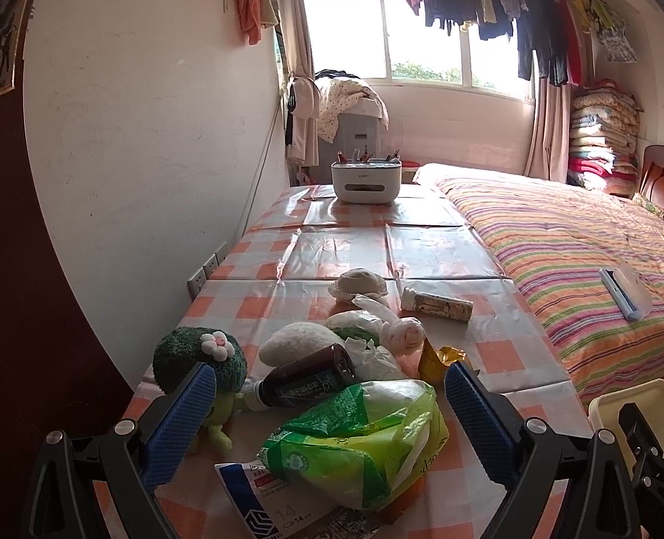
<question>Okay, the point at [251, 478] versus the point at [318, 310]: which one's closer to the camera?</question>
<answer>Going with the point at [251, 478].</answer>
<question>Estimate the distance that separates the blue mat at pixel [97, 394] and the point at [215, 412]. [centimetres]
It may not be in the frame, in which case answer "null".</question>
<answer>null</answer>
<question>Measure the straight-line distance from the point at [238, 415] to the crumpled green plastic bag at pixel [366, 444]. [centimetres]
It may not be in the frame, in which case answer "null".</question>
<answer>It comes to 16.6 cm.</answer>
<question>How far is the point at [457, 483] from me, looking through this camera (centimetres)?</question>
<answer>It's roughly 18.7 cm from the lens.</answer>
